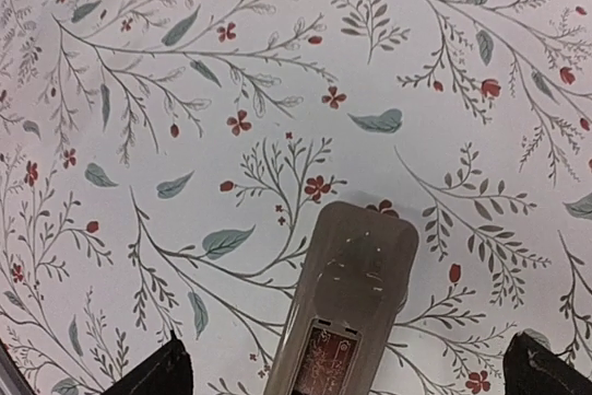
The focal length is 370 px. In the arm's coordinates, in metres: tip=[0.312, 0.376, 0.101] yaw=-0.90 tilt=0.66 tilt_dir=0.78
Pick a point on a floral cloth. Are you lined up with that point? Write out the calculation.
Floral cloth: pixel (468, 74)
Spot straight below the gripper: (359, 318)
Error right in the image ≈ 0.064 m
Error up in the image ≈ 0.123 m
Image right, in the arm's axes = (cos(yaw), sin(yaw)) = (cos(-0.90), sin(-0.90)) = (0.622, -0.783)
Image up, in the arm's axes = (-sin(yaw), cos(yaw)) = (0.783, 0.622)
Move = error right × image right + error up × image up = 0.064 × (0.622, -0.783) + 0.123 × (0.783, 0.622) = (0.136, 0.026) m
Target = tip + move = (0.312, 0.376) + (0.136, 0.026) = (0.448, 0.402) m
Length of the move = √(0.136² + 0.026²) = 0.138 m
Lined up (within 0.02 m)? 0.138 ≥ 0.02, so no
